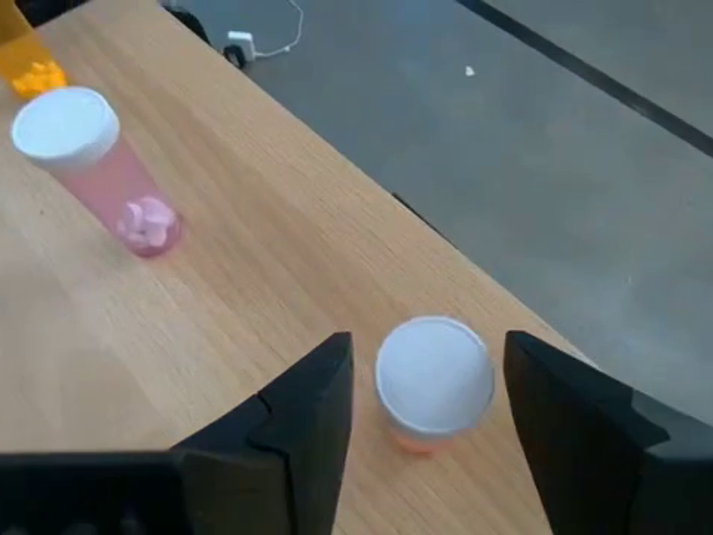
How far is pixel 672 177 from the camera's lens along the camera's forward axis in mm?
1346

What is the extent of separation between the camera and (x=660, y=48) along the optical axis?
1.579 m

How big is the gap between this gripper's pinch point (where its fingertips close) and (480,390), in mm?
16

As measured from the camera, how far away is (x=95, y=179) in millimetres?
147

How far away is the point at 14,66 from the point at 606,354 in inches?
48.61

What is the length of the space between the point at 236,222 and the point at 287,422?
13.9 cm

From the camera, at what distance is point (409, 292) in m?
0.177

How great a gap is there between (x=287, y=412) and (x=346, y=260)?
0.117 metres

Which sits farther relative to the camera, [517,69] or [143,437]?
[517,69]

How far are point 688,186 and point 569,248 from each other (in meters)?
0.439

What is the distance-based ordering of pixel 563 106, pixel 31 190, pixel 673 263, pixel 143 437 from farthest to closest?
pixel 563 106
pixel 673 263
pixel 31 190
pixel 143 437

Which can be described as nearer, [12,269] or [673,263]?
[12,269]

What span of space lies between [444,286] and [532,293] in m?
1.128

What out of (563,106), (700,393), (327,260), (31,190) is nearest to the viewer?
(327,260)

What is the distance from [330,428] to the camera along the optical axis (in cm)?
8.0

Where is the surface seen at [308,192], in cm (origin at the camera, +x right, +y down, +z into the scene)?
(-1.9, -3.1, 19.8)

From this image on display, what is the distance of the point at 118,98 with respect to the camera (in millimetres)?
227

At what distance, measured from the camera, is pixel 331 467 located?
0.083 metres

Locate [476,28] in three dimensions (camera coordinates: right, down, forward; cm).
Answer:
(42.3, -84.0, 166.1)

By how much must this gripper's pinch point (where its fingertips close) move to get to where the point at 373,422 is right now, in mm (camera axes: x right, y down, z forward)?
(-13, 33, 50)

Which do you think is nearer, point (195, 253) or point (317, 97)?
point (195, 253)

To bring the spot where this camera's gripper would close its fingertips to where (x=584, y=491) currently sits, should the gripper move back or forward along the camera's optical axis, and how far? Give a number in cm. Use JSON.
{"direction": "back", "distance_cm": 3.9}

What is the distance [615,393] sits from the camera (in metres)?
0.071

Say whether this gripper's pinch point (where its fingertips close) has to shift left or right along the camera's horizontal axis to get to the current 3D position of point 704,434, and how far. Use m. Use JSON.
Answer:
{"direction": "right", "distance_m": 0.026}

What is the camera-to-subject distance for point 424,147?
1445mm

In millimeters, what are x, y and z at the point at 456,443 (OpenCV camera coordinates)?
(33, 57, 153)

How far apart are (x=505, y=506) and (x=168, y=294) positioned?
0.136 m
